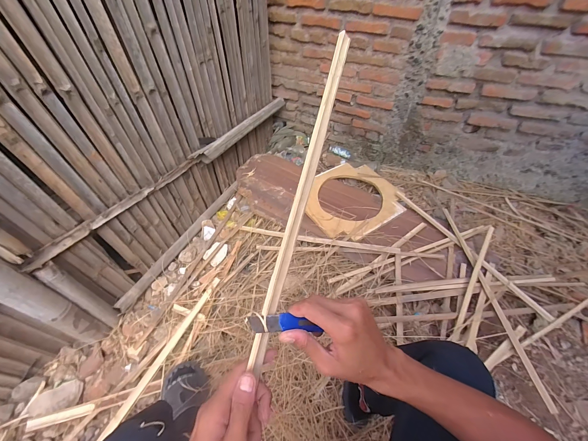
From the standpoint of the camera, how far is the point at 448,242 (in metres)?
1.078

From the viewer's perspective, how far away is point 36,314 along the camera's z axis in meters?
0.673

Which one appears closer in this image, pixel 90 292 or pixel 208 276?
pixel 90 292

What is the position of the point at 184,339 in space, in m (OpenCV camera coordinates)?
(-0.378, 0.413, 0.864)

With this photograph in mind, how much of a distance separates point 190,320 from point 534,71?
66.54 inches

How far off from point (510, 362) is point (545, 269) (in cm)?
44.9

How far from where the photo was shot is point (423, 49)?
1127 mm

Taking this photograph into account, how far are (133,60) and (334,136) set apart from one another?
1.173 meters

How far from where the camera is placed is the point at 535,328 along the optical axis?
3.116ft

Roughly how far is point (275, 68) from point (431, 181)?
1.115m

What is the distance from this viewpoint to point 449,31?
3.460ft

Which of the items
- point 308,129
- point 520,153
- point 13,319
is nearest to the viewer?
point 13,319

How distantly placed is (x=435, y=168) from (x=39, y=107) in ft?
5.534

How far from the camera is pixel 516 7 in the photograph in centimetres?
98.0

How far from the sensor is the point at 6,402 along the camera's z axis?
72.2cm

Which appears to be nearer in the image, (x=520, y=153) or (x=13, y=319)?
(x=13, y=319)

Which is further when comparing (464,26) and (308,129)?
(308,129)

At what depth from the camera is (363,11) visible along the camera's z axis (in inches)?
45.42

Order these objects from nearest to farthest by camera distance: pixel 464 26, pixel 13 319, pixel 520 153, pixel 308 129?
pixel 13 319 → pixel 464 26 → pixel 520 153 → pixel 308 129

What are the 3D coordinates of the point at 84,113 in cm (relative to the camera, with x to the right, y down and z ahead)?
(-57.8, -29.6, 68.9)

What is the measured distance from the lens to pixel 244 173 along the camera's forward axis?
1.404m

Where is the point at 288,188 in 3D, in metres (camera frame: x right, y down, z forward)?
(-0.030, -0.177, 1.367)

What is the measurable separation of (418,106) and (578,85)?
0.586 meters
